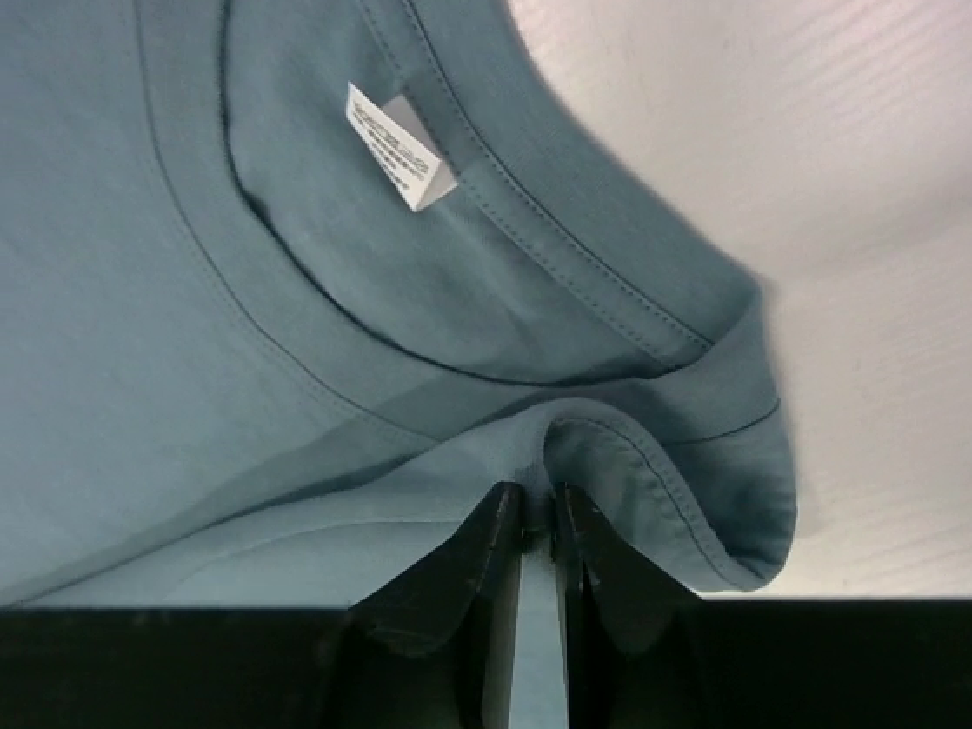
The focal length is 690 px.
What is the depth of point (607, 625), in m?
0.069
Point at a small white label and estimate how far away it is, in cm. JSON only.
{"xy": [390, 127], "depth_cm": 15.8}
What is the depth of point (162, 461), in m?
0.232
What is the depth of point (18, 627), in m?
0.034
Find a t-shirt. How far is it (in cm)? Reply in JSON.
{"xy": [266, 374], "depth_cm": 20.2}
